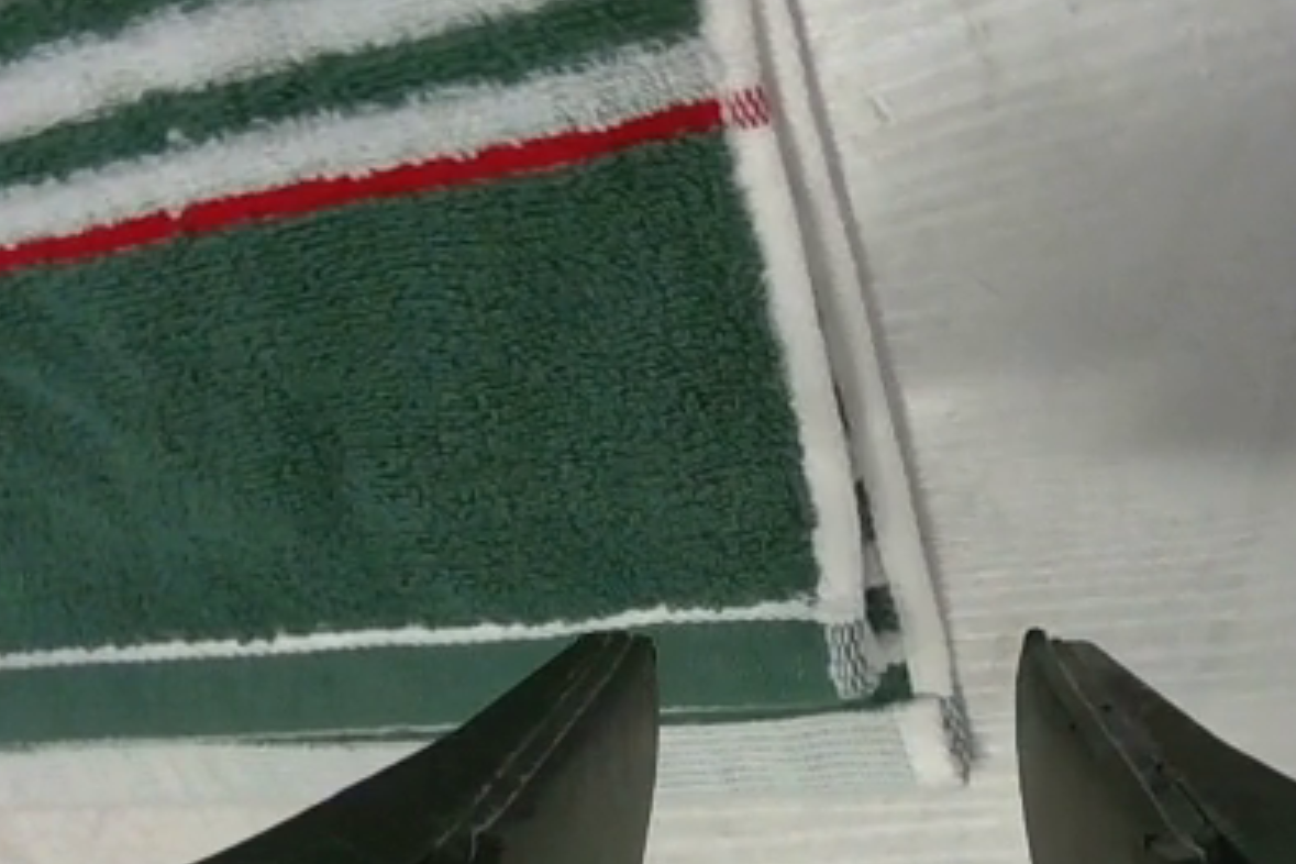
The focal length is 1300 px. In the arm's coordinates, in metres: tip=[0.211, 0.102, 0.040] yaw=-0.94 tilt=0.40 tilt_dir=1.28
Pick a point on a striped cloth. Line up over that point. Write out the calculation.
Striped cloth: pixel (305, 308)
Where the gripper would land: (893, 457)
Error right in the image ≈ -0.088 m
Error up in the image ≈ 0.016 m
Image right, in the arm's axes = (cos(yaw), sin(yaw)) = (cos(-0.94), sin(-0.94)) = (0.590, -0.808)
Image up, in the arm's axes = (-sin(yaw), cos(yaw)) = (0.808, 0.590)
Move = error right × image right + error up × image up = -0.088 × (0.590, -0.808) + 0.016 × (0.808, 0.590) = (-0.039, 0.081) m
Goal = tip + move = (0.211, 0.102) + (-0.039, 0.081) = (0.172, 0.183) m
Length of the move = √((-0.039)² + 0.081²) = 0.090 m
Already lined up (within 0.02 m)? 0.090 ≥ 0.02, so no
